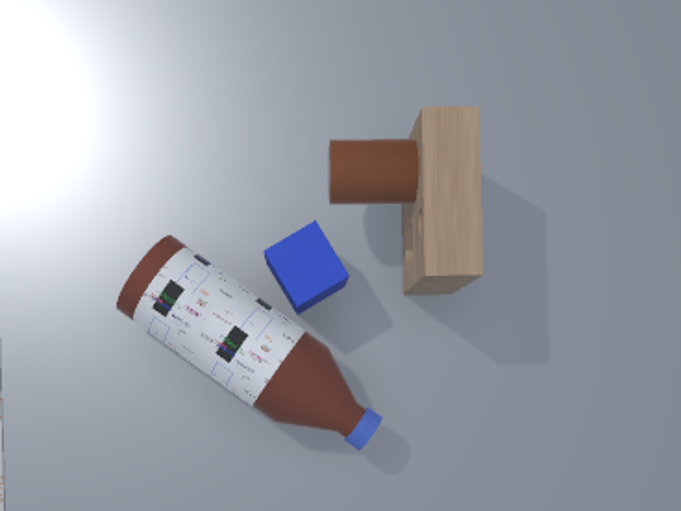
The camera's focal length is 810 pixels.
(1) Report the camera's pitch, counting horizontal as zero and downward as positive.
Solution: 80°
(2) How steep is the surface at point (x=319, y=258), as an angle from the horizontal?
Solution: 0°
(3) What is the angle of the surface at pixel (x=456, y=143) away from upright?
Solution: 90°
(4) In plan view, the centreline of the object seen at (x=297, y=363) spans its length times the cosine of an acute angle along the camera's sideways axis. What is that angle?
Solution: 35°
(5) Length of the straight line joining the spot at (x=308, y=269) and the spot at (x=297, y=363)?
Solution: 3 inches
